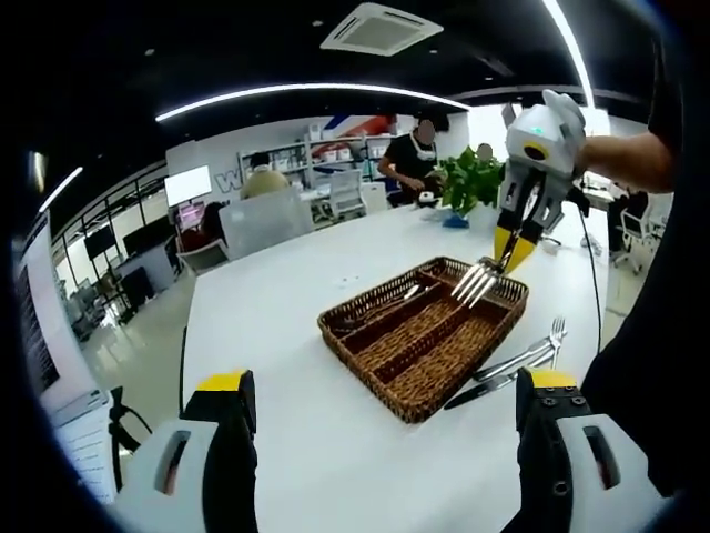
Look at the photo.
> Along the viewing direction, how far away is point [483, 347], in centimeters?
approximately 29.9 cm
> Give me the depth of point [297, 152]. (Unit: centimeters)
approximately 464.5 cm
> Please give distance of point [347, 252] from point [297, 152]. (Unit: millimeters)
approximately 4968 mm
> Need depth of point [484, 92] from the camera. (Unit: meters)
approximately 3.689 m
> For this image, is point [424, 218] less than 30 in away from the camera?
no
